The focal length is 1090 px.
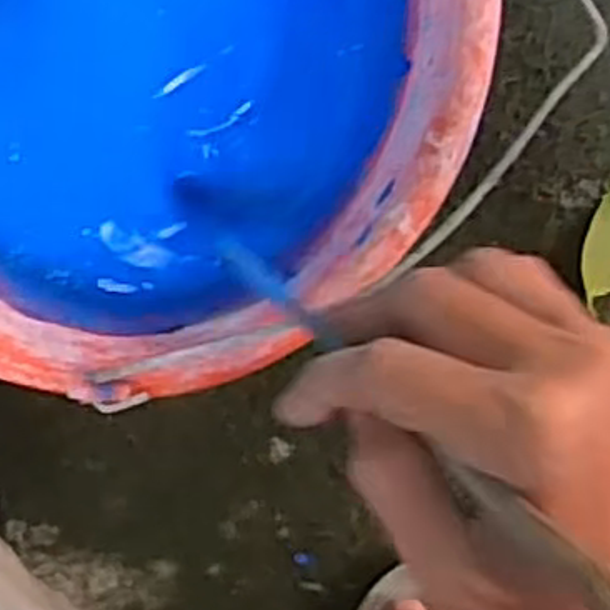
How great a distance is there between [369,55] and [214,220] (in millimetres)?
86

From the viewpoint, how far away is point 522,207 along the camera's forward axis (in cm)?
51.8

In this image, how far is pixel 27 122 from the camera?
0.418 m

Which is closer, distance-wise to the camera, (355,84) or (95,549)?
(355,84)

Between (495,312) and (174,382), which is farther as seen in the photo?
(174,382)

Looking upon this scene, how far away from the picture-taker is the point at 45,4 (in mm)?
419

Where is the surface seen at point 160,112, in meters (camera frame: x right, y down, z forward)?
(-0.056, -0.075, 0.427)

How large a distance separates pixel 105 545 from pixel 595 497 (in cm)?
32.9

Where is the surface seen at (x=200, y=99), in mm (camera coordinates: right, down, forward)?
(-41, -80, 428)

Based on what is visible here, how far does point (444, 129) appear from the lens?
1.169 feet

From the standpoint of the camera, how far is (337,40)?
16.55 inches

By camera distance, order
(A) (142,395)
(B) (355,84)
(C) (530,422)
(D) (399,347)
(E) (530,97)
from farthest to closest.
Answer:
(E) (530,97) → (B) (355,84) → (A) (142,395) → (D) (399,347) → (C) (530,422)

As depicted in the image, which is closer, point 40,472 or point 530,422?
point 530,422

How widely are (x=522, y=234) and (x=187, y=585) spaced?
0.765ft

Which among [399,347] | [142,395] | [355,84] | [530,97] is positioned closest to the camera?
[399,347]

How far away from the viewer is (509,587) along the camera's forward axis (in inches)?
9.98

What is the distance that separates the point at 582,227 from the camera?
511 mm

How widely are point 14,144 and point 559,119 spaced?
25.2 centimetres

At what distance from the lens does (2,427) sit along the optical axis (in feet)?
1.683

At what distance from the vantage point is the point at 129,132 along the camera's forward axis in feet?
1.396

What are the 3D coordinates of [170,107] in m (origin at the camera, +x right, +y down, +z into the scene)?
(-0.052, -0.077, 0.427)

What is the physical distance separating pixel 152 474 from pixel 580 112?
10.33 inches
